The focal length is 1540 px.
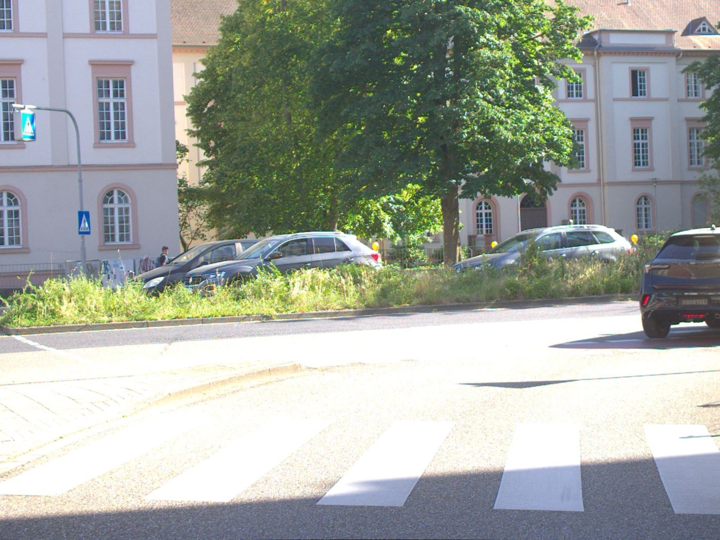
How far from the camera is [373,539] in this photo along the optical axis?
8.01 metres

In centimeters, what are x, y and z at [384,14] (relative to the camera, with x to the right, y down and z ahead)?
(84, -849, 5146)

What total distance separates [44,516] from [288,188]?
49.2m

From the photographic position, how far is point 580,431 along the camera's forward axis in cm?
1240

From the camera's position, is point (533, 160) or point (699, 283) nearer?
point (699, 283)

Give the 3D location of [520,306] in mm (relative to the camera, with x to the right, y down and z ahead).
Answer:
(3108, 692, 29804)

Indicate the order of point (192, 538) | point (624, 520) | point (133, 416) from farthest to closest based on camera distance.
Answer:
point (133, 416)
point (624, 520)
point (192, 538)

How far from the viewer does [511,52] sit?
50192mm

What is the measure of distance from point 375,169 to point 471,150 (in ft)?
18.2

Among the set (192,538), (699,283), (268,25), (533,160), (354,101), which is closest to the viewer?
(192,538)

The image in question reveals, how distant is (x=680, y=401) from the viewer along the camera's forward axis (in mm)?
14258

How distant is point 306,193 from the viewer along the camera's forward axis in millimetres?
59518

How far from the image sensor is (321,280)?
95.1 ft

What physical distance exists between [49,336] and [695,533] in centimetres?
1852

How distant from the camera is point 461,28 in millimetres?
49283

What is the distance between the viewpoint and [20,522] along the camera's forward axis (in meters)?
8.40

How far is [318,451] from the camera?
36.5 ft

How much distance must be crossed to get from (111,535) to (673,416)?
6511 millimetres

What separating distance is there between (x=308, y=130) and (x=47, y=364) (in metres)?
39.6

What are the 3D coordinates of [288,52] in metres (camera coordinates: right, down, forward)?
(-2.59, -7.86, 56.13)

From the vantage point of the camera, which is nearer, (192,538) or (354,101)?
(192,538)

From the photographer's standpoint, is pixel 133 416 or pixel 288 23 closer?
pixel 133 416

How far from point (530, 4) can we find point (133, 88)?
18.1 m
